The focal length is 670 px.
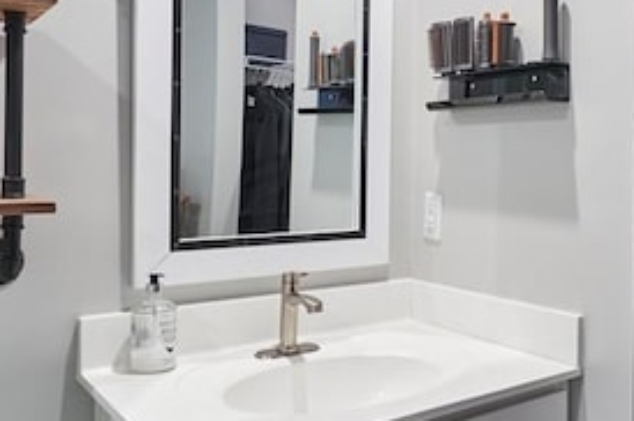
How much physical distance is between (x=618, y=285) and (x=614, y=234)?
0.11 meters

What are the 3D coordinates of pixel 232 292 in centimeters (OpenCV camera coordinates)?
(-19, 19, 169)

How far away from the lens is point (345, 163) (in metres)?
1.79

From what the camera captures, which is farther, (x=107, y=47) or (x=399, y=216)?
(x=399, y=216)

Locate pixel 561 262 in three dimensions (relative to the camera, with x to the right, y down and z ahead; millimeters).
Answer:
(553, 118, 1459)

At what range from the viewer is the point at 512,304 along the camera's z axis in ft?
5.18

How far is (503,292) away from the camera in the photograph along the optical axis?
1625 mm

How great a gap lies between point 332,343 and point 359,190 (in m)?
0.40

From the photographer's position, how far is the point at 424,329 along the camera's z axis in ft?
5.97

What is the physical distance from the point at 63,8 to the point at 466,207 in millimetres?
1016

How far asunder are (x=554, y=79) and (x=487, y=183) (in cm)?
35

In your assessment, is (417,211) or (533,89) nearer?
(533,89)

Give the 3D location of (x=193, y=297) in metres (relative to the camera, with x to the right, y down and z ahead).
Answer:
(-0.27, 0.19, 1.64)

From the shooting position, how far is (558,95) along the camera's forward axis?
55.7 inches

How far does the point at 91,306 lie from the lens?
5.00ft

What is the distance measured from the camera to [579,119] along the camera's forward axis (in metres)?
1.39

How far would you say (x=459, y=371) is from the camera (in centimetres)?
145

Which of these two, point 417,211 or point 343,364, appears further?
point 417,211

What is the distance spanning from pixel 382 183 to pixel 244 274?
443 mm

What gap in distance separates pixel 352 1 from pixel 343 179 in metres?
0.47

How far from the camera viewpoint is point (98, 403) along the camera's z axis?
1469mm
